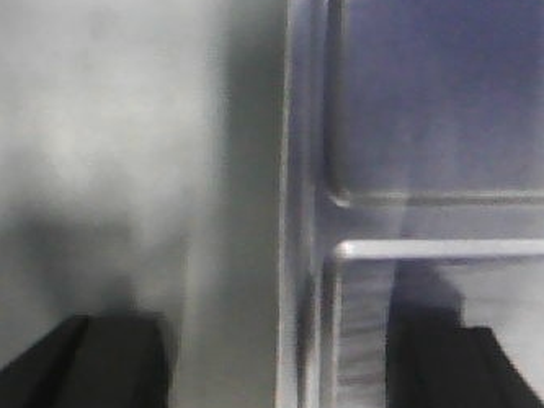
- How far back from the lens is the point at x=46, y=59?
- 0.12 meters
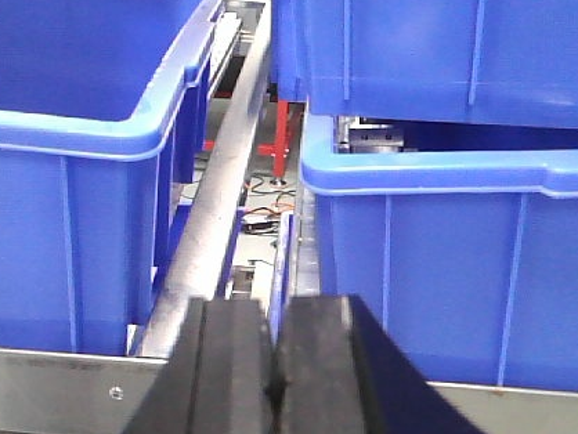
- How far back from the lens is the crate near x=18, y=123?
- 0.34 meters
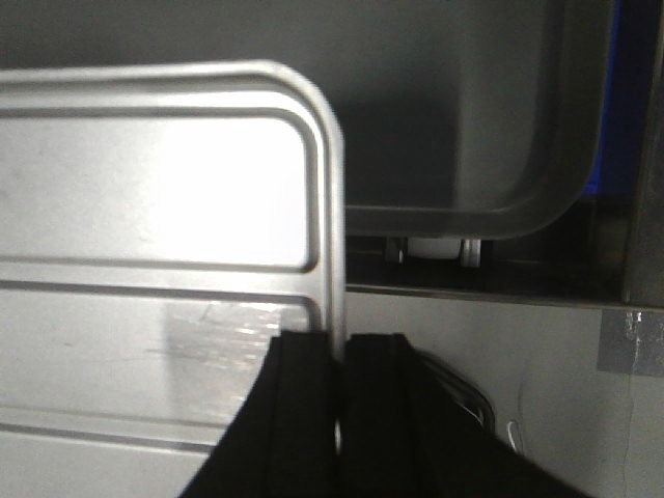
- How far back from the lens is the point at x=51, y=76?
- 0.13 meters
